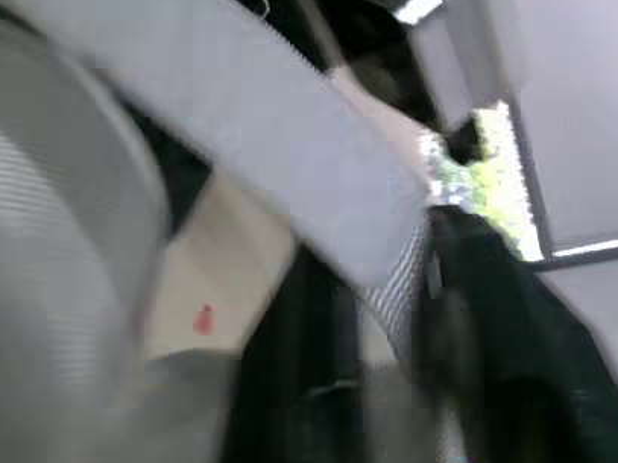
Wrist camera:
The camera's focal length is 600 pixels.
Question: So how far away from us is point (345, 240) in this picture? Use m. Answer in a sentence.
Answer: The camera is 0.072 m from point (345, 240).

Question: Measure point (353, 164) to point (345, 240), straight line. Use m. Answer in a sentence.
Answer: It comes to 0.009 m.

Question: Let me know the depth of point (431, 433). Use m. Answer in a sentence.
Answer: I'd estimate 0.076 m.

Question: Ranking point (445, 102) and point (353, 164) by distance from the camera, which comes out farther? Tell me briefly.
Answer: Probably point (445, 102).

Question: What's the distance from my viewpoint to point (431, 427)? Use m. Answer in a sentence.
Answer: It's 0.075 m away.

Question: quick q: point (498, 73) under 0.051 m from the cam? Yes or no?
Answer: No.

